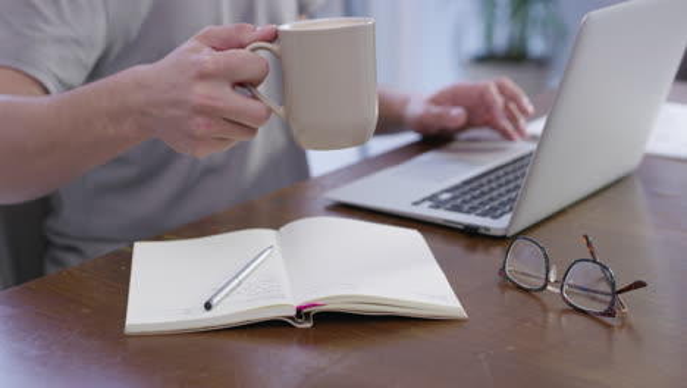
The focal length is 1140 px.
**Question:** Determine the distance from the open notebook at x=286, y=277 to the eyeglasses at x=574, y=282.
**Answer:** 0.252 metres

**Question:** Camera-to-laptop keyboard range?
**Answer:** 1.229 metres

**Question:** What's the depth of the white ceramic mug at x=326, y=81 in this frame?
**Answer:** 0.979 metres

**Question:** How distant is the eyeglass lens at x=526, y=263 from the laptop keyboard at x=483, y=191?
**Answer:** 0.214 metres

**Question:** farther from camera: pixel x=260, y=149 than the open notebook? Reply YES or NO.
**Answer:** YES

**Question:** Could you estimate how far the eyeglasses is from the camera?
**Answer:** 0.992 metres

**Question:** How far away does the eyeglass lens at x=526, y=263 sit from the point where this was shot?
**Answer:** 1.025 metres

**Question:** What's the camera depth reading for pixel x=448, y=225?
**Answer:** 1.156 metres

